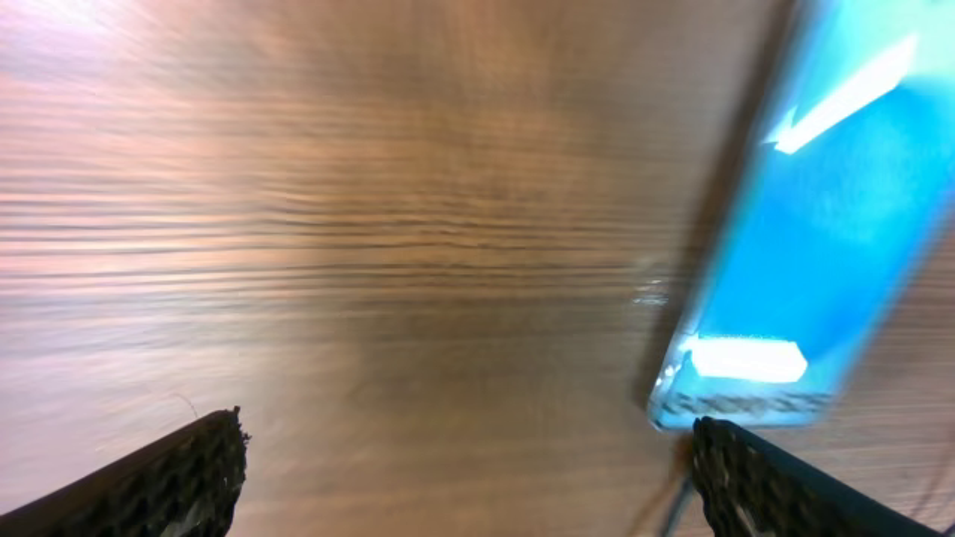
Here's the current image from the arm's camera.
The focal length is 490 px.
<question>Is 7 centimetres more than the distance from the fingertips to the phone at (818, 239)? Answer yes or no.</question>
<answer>no</answer>
